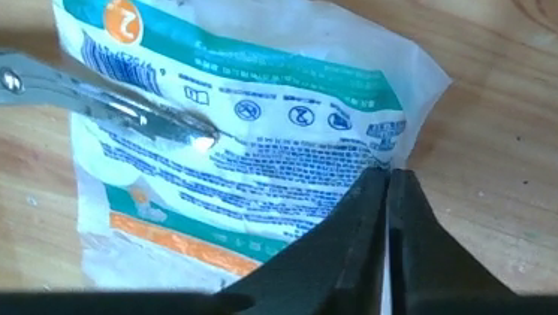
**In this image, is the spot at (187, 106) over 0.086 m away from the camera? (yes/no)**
yes

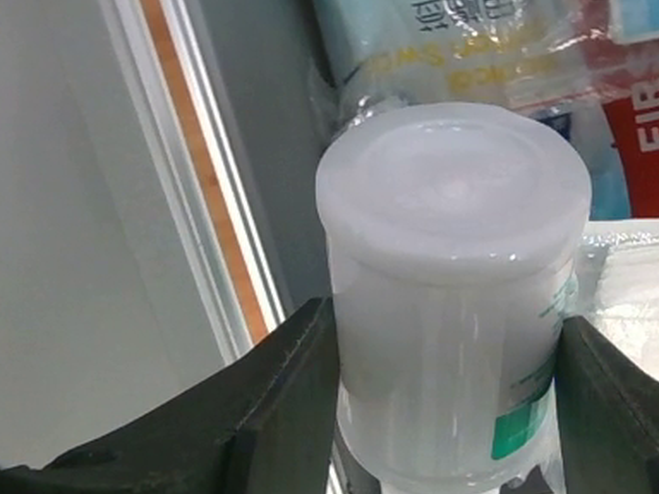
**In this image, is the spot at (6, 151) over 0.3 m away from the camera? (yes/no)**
no

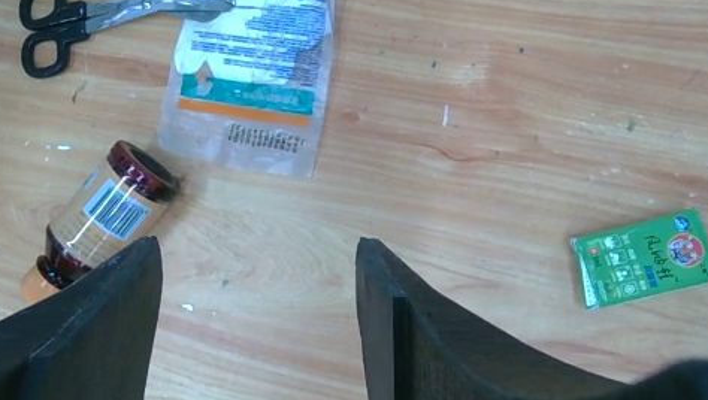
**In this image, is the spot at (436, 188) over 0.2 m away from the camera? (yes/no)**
yes

